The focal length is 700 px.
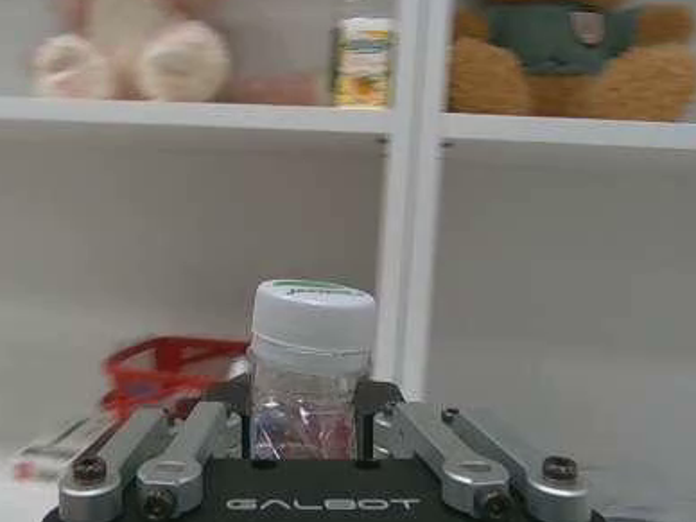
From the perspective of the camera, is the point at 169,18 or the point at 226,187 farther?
the point at 226,187

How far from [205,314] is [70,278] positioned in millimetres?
168

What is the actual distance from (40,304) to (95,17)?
0.342 meters

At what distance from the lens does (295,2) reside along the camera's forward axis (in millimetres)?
759

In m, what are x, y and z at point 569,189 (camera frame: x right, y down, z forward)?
(0.225, -0.074, 0.752)

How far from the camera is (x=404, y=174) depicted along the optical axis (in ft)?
1.733

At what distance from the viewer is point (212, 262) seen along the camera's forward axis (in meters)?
0.782

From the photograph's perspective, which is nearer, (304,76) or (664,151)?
(664,151)

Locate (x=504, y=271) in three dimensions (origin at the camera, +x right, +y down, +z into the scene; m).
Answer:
(0.162, 0.011, 0.764)

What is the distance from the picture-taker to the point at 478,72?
548mm

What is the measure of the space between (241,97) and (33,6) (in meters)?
0.300

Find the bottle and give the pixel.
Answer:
(313, 372)

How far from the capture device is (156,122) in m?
0.538

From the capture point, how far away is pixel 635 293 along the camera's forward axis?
754mm

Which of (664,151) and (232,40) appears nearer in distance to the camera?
(664,151)

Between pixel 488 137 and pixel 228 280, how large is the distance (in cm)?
36.8

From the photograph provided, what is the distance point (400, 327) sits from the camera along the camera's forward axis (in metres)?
0.535

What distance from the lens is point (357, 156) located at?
0.727 meters
